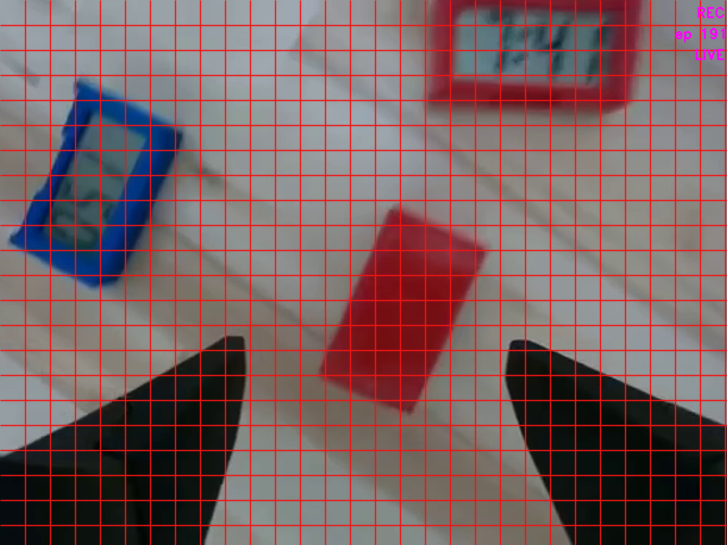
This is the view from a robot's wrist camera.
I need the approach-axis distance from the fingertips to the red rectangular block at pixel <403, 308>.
Around 5.3 cm.
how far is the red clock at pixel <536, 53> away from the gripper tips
Around 11.3 cm.
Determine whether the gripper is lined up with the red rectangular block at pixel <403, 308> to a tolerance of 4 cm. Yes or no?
Yes.
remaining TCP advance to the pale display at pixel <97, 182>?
Around 6.7 cm.
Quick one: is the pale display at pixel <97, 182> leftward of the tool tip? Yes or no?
Yes.
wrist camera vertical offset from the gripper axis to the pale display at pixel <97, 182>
Up: 2.8 cm.
